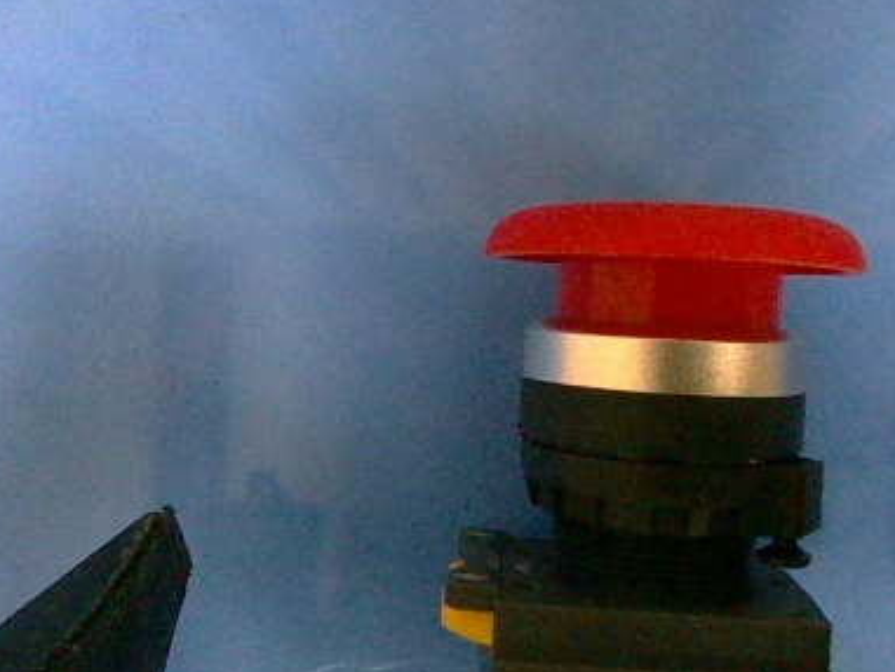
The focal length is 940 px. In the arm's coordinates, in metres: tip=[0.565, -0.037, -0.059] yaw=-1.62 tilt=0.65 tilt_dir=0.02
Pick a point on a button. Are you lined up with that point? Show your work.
Button: at (668, 546)
Spot straight below the gripper: (548, 521)
Gap right in the image ~ 0.010 m
Gap up in the image ~ -0.002 m
Image right, in the arm's axes = (cos(yaw), sin(yaw)) = (cos(-1.62), sin(-1.62)) = (-0.049, -0.999)
Image up, in the arm's axes = (-sin(yaw), cos(yaw)) = (0.999, -0.049)
Move = gap right * image right + gap up * image up = 0.010 * (-0.049, -0.999) + (-0.002) * (0.999, -0.049) = (-0.002, -0.010) m
New position = tip + move = (0.565, -0.037) + (-0.002, -0.010) = (0.563, -0.047) m
Distance to move = sqrt((-0.002)**2 + (-0.010)**2) = 0.010 m
Lined up (within 0.02 m)? 0.010 < 0.02, so yes
